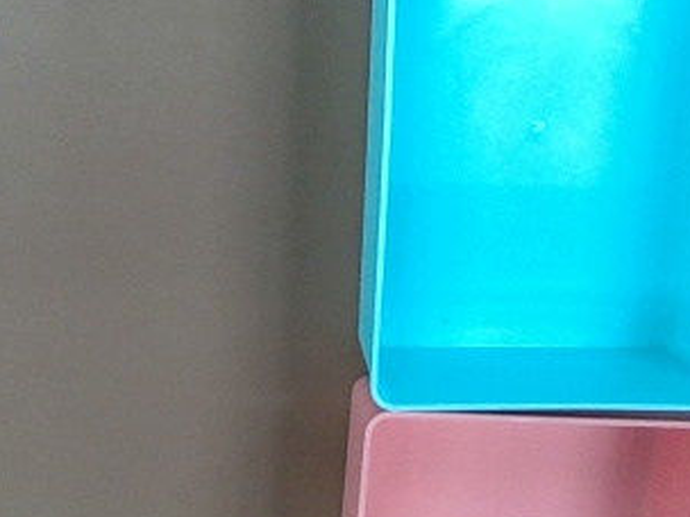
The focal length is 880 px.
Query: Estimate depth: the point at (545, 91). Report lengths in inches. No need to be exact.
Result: Estimated at 24 in.
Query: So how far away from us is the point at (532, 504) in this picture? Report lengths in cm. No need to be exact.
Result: Close to 66 cm.
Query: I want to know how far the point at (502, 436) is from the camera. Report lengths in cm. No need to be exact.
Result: Somewhere near 65 cm.
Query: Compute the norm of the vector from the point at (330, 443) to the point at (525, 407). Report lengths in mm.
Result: Estimated: 157 mm.
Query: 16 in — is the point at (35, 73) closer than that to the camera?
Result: no
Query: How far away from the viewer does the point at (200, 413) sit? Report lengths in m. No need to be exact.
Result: Looks like 0.61 m.
